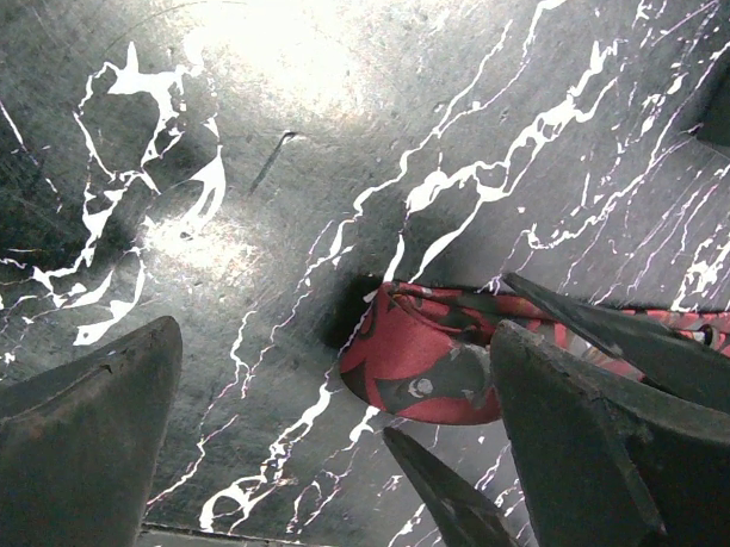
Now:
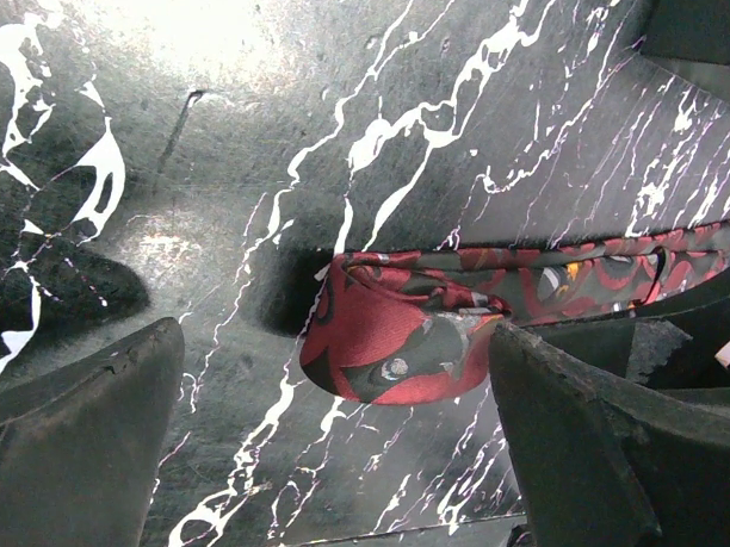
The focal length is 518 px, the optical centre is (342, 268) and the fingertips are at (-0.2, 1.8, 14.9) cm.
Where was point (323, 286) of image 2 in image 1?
[370, 307]
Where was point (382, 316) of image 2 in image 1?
[416, 339]
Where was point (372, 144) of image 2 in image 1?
[429, 191]
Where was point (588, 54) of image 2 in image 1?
[642, 134]
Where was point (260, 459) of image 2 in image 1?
[292, 454]
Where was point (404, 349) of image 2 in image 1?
[431, 372]
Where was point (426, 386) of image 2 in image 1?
[447, 408]
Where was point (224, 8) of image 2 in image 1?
[322, 72]
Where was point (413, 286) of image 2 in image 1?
[448, 319]
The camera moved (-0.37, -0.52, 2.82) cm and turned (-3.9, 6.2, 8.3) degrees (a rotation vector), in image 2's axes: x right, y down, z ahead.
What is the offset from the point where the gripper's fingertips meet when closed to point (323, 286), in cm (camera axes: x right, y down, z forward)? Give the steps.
In image 1: (370, 307)
Lens distortion: small
Corrected for the turn = (370, 307) rotated by (3.9, -6.2, -8.3) degrees = (317, 271)
Parallax in y = 271 − 286 = -15 px
Pixels from centre = 271 − 268 = 3 px
Depth = (focal length × move down − pixels from centre × move ahead) ÷ parallax = (518 × (-0.52) − 3 × 2.82) ÷ (-15) = (-269.36 − 8.46) ÷ (-15) = -277.82 ÷ (-15) = 18.5 cm
Right of the camera = (x − centre x) × depth ÷ focal length = (323 − 342) × 18.5 ÷ 518 = -0.7 cm
Down from the camera = (y − centre y) × depth ÷ focal length = (286 − 268) × 18.5 ÷ 518 = 0.6 cm
Offset = (right, down, depth) − fingertips = (-0.7, 0.6, 18.5) − (-0.2, 1.8, 14.9) = (-0.5, -1.2, 3.6) cm
Is that point where the fingertips would close? no
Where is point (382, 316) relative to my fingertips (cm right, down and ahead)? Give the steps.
In image 1: (416, 339)
Lens distortion: small
Corrected for the turn = (416, 339) rotated by (3.9, -6.2, -8.3) degrees = (366, 296)
Parallax in y = 296 − 316 = -20 px
Pixels from centre = 296 − 268 = 28 px
Depth = (focal length × move down − pixels from centre × move ahead) ÷ parallax = (518 × (-0.52) − 28 × 2.82) ÷ (-20) = (-269.36 − 78.96) ÷ (-20) = -348.32 ÷ (-20) = 17.4 cm
Right of the camera = (x − centre x) × depth ÷ focal length = (382 − 342) × 17.4 ÷ 518 = 1.3 cm
Down from the camera = (y − centre y) × depth ÷ focal length = (316 − 268) × 17.4 ÷ 518 = 1.6 cm
Offset = (right, down, depth) − fingertips = (1.3, 1.6, 17.4) − (-0.2, 1.8, 14.9) = (1.5, -0.2, 2.5) cm
Is that point where the fingertips would close? no
